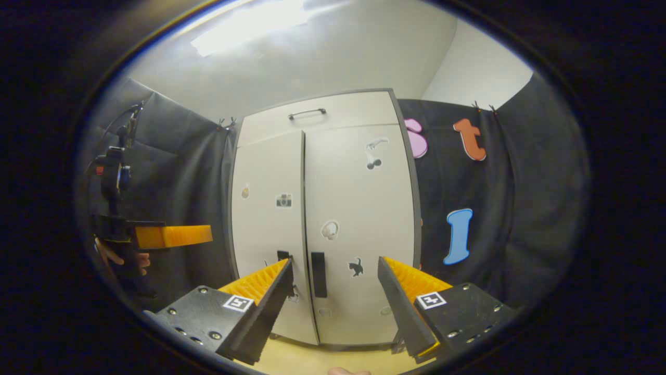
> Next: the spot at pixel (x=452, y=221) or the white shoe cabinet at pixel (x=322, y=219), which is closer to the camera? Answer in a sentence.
Between the spot at pixel (x=452, y=221) and the white shoe cabinet at pixel (x=322, y=219), the one more in the foreground is the white shoe cabinet at pixel (x=322, y=219).
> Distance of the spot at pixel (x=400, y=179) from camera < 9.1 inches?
No
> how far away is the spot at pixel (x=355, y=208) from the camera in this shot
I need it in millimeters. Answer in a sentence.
The spot at pixel (x=355, y=208) has a depth from the camera of 356 millimeters.
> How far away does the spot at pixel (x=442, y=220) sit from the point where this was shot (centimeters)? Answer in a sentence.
The spot at pixel (x=442, y=220) appears at a camera distance of 59.5 centimeters.
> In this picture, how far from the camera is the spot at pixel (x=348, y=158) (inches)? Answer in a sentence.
The estimated depth of the spot at pixel (x=348, y=158) from the camera is 15.1 inches.
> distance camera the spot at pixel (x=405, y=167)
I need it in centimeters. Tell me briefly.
The spot at pixel (x=405, y=167) sits 35.3 centimeters from the camera.
